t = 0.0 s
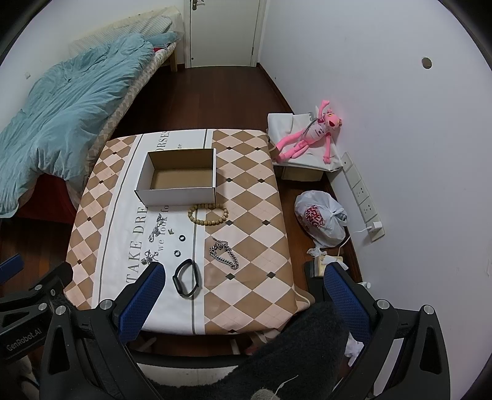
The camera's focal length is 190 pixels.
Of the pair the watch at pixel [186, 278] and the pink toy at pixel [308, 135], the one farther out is the pink toy.
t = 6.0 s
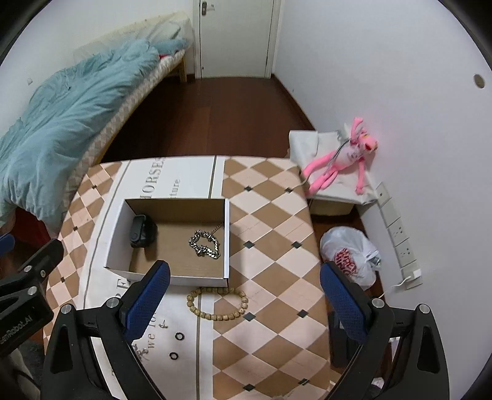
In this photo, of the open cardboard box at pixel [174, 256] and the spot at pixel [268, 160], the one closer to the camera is the open cardboard box at pixel [174, 256].
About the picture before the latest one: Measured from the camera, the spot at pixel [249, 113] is 139.2 centimetres away.
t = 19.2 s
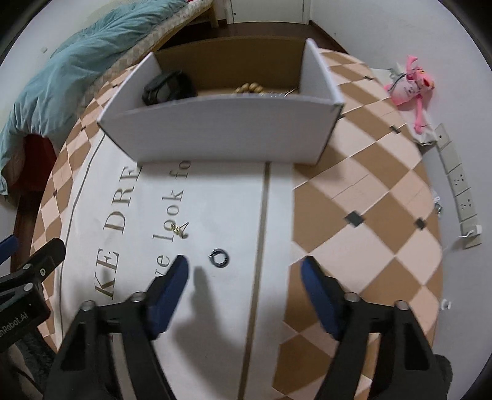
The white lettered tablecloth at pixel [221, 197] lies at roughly 15.0 centimetres from the camera.
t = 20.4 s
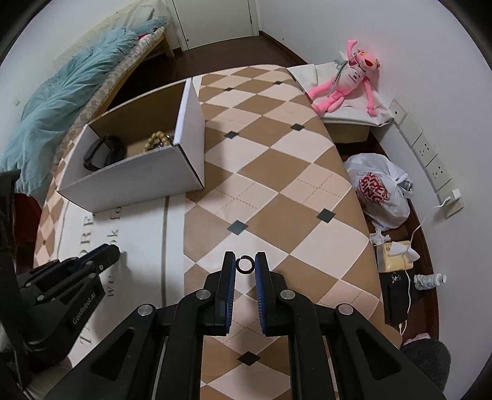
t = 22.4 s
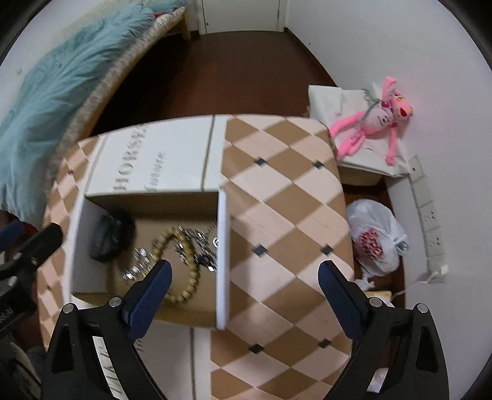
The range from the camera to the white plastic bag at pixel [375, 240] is 46.7 centimetres.
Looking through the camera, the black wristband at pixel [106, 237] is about 17.1 centimetres away.
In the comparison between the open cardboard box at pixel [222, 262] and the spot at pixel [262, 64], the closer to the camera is the open cardboard box at pixel [222, 262].
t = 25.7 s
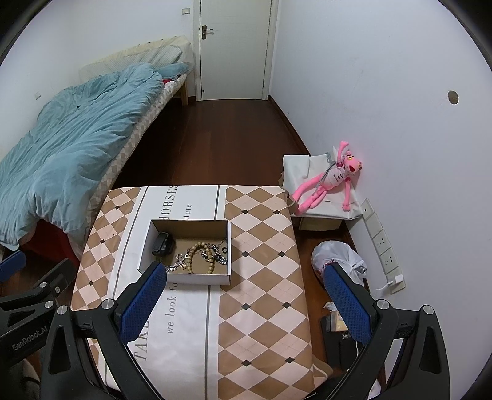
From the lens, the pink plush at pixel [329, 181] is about 85.7 centimetres away.
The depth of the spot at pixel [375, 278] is 66.2 centimetres.
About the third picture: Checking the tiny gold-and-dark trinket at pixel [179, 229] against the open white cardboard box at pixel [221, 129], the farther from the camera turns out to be the tiny gold-and-dark trinket.
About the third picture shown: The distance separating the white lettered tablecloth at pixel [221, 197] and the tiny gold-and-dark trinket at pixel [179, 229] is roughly 4.3 centimetres.
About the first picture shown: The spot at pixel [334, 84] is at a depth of 75.2 centimetres.
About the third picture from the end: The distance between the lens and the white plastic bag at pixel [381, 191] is 43.6 centimetres.
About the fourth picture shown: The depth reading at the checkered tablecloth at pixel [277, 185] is 18.5 centimetres.
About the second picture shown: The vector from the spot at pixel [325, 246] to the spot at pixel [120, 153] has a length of 135.4 centimetres.
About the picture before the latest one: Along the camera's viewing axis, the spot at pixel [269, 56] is 112.3 centimetres out.
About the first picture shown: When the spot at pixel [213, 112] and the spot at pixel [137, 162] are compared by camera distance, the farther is the spot at pixel [213, 112].
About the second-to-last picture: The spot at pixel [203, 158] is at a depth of 25.9 centimetres.
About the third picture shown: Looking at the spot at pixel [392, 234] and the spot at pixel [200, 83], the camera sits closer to the spot at pixel [392, 234].
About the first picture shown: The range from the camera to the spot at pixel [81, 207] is 39.1 centimetres.
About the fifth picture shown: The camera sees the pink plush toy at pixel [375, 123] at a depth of 50.9 centimetres.
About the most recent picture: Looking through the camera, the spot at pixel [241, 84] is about 200.6 centimetres away.
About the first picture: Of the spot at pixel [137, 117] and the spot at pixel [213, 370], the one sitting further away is the spot at pixel [137, 117].
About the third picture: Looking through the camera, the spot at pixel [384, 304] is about 10.8 centimetres away.
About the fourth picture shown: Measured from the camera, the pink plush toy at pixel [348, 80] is 52.0 centimetres away.
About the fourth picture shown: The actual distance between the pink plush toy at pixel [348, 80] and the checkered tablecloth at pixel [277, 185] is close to 68.1 centimetres.
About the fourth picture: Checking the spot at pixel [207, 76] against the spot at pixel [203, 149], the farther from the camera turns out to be the spot at pixel [207, 76].
